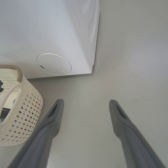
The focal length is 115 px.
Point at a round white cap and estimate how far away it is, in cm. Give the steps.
Pixel: (54, 64)
Endpoints: (37, 57), (70, 70)
Size in pixels = √((70 − 37)² + (70 − 57)²) = 35 px
Actual size ≈ 11.2 cm
Depth = focal length × actual size ÷ size in pixels = 115 × 11.2 ÷ 35 = 36.8 cm
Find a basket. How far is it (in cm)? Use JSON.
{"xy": [26, 105], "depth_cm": 31.6}
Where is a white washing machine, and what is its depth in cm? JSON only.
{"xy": [26, 35], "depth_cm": 27.2}
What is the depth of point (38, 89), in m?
0.457
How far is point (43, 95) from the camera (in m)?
0.432
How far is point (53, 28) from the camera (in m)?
0.248
